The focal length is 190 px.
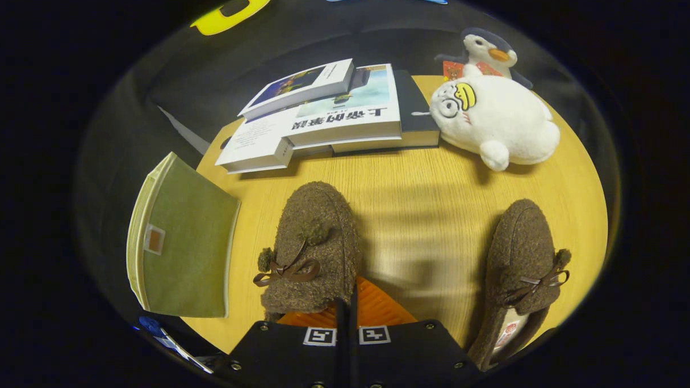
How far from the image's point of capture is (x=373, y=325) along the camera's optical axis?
6.9 cm

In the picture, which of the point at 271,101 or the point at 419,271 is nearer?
the point at 419,271

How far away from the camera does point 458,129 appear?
18.4 cm

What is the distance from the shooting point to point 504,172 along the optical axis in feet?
0.62

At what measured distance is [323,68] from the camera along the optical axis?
306mm

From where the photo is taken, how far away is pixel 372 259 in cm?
19.9

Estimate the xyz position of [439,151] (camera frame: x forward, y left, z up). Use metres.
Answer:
(0.242, -0.137, 0.074)

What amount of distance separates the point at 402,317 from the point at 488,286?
0.12 m

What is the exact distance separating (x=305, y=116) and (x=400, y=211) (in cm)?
21.2

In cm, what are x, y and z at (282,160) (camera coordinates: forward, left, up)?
(26.4, 9.3, 5.9)

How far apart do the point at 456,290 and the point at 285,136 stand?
318mm

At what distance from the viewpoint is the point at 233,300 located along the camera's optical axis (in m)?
0.22

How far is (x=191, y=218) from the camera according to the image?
0.671ft

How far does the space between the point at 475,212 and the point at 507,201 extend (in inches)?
2.24

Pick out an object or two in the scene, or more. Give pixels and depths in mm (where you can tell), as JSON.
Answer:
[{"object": "white plush toy", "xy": [492, 123], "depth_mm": 144}, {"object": "flat green fabric storage box", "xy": [183, 248]}, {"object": "plush penguin", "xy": [486, 53]}, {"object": "round pale wooden table", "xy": [427, 192], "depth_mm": 218}]

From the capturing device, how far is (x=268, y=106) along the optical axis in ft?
0.99

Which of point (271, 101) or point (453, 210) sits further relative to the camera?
point (271, 101)

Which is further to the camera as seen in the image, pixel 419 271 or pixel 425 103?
pixel 425 103
